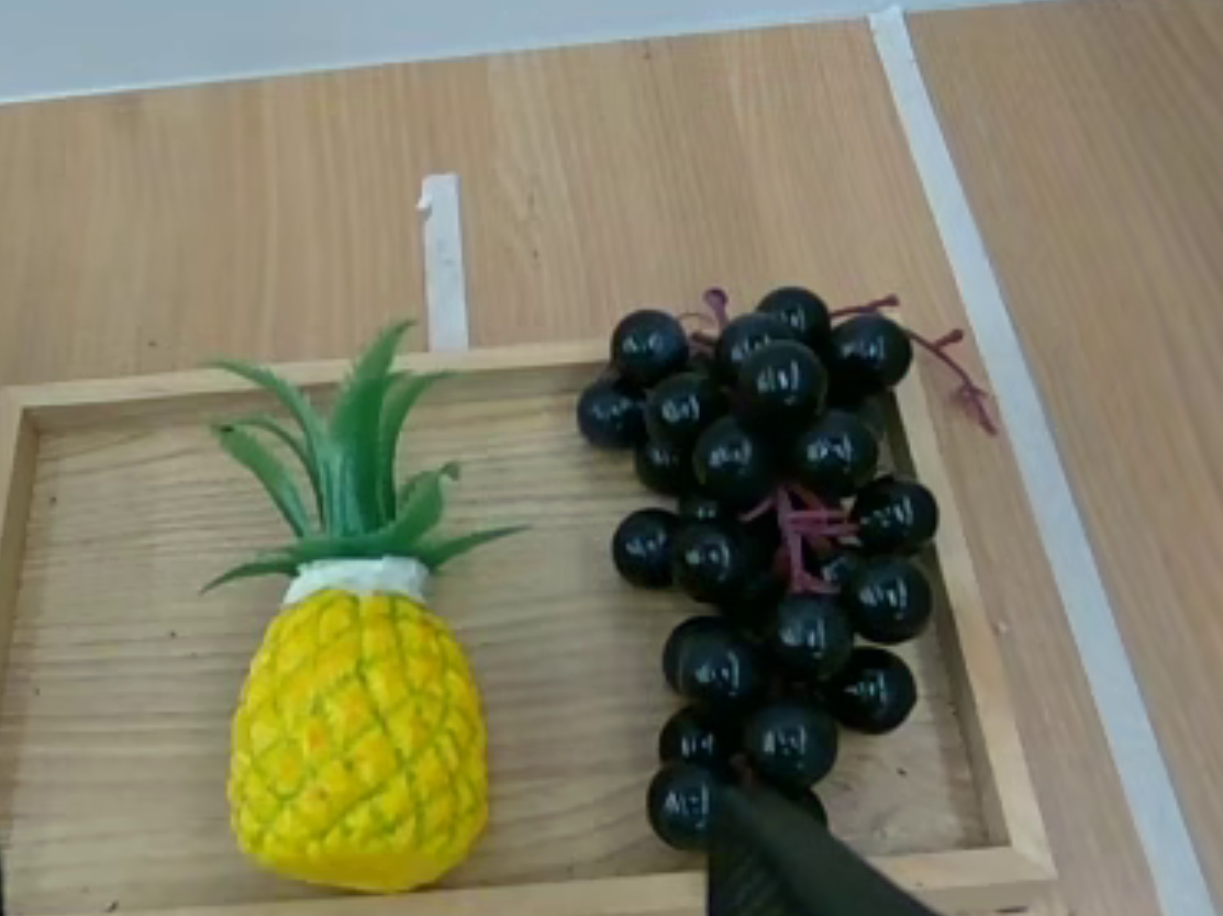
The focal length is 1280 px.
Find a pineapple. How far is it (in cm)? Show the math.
Pixel: (360, 766)
Endpoints: (353, 887), (365, 354)
Size in pixels = √((365 − 353)² + (887 − 354)²) = 533 px
True size ≈ 11.9 cm
Distance from the camera = focal length × true size / size in pixels = 1280 × 11.9 / 533 = 28.6 cm
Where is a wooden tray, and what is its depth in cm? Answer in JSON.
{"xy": [97, 667], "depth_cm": 33.8}
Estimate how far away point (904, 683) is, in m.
0.294
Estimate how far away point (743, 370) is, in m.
0.305
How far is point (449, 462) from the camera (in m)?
0.339
